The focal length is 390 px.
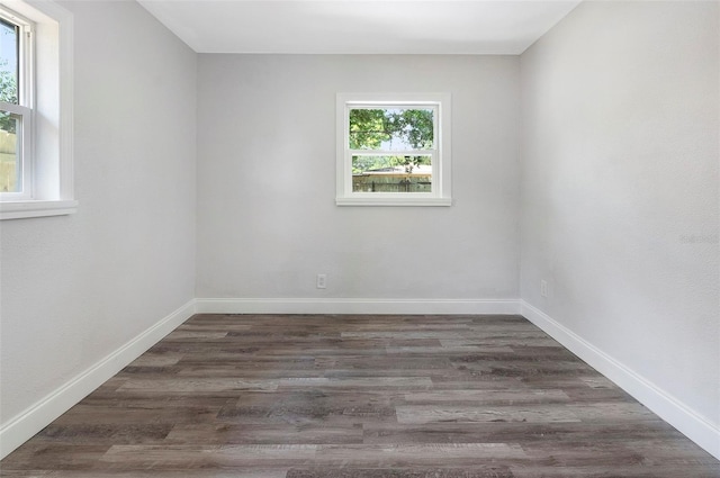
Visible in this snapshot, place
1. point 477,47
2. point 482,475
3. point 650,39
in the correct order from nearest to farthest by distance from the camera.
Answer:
point 482,475, point 650,39, point 477,47

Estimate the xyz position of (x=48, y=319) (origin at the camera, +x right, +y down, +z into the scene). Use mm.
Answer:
(-1517, 395, 1918)

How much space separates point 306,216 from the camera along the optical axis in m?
3.71

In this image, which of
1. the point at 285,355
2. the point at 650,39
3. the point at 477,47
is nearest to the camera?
the point at 650,39

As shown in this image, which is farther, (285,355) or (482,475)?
(285,355)

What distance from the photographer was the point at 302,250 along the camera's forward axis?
3730 millimetres

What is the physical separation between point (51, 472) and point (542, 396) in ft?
7.61

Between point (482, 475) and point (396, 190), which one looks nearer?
point (482, 475)

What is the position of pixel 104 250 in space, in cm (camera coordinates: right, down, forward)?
(-153, 7, 235)

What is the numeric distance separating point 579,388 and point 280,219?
2690mm

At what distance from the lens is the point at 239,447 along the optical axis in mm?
1725

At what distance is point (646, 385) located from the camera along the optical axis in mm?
2102

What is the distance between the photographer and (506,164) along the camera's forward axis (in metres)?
3.71

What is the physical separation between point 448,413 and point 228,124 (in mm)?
3057

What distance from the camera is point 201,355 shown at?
275 centimetres

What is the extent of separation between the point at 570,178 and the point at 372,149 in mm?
1731

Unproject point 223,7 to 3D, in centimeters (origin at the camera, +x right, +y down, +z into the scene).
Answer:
(-97, -164, 279)

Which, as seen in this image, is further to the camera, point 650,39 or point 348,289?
point 348,289

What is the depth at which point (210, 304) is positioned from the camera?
375 cm

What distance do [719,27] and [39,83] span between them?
3.15 m

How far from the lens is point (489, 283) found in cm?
376

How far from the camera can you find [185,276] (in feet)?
11.5

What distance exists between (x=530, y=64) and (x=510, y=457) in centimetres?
317
